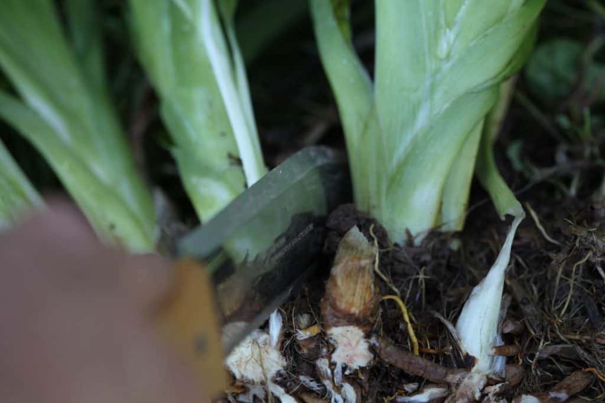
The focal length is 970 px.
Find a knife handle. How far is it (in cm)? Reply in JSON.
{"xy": [195, 325], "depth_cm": 32.9}
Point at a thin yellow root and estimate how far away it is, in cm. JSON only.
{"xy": [377, 265], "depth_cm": 42.8}
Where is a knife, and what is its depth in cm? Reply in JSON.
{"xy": [249, 260], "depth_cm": 38.1}
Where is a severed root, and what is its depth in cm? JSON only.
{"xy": [350, 302], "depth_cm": 40.9}
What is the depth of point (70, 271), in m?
0.311
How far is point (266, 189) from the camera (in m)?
0.399
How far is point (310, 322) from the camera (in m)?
0.426
